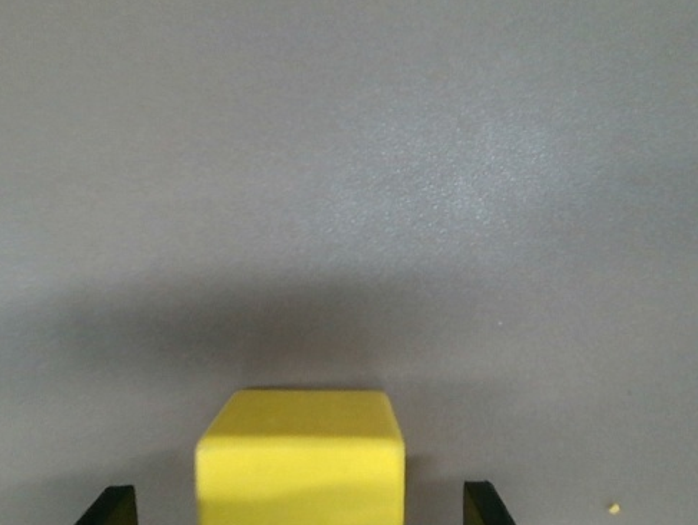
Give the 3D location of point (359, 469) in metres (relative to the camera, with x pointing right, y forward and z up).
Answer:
(0.002, 0.130, -0.050)

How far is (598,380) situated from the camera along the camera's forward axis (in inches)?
7.01

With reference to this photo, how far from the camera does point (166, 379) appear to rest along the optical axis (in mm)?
176

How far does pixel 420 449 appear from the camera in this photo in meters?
0.178

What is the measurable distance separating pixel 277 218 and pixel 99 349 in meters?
0.071

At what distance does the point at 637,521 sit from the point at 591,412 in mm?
41

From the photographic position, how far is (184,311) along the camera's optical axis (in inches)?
6.91

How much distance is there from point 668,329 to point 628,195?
0.147ft

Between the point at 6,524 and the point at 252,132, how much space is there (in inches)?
6.01

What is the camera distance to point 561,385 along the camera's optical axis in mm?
178

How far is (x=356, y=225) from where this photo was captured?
175 millimetres

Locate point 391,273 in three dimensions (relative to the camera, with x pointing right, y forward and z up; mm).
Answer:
(14, 176, -4)

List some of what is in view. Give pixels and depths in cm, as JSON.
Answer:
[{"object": "block", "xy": [301, 499], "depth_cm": 13.1}]

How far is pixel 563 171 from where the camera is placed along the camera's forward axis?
17.6cm

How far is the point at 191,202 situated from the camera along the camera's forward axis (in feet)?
0.572
